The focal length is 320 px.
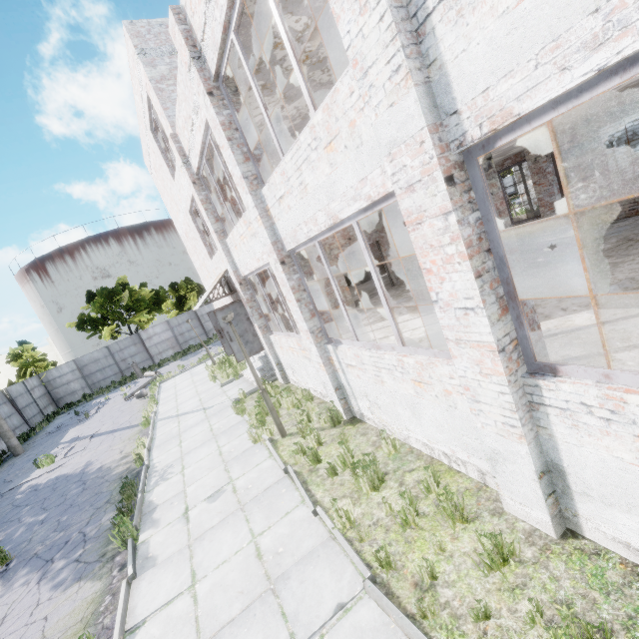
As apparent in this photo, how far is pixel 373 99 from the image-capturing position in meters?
2.99

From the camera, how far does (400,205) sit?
3.27 meters

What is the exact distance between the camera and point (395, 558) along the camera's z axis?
3.95 m

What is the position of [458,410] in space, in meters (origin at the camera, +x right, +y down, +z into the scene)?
(1.84, 1.21, 4.23)

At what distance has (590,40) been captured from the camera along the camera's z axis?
1818 mm

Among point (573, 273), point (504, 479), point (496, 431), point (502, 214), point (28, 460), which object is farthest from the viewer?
point (28, 460)

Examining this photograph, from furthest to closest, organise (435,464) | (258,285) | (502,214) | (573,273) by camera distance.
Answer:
(258,285), (573,273), (435,464), (502,214)

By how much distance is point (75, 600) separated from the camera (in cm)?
546

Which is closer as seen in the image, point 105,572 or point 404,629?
point 404,629

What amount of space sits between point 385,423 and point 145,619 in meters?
4.73

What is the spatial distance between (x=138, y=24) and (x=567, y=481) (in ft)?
49.3

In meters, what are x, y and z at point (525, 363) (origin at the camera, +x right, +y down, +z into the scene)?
(2.07, 0.45, 3.21)

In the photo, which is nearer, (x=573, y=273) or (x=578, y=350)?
(x=578, y=350)

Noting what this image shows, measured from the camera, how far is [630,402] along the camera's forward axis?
245 centimetres

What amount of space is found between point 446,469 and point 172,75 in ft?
43.7

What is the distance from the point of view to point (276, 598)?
408 cm

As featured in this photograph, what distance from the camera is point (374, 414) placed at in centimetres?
655

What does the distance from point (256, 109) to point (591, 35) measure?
8.38 m

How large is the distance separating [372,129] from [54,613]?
8732mm

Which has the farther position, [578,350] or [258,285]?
[258,285]

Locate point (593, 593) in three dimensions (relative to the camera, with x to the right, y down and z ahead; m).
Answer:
(2.51, 2.51, 2.92)

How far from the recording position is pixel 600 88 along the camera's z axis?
1949 mm

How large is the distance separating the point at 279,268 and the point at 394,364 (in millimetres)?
3360
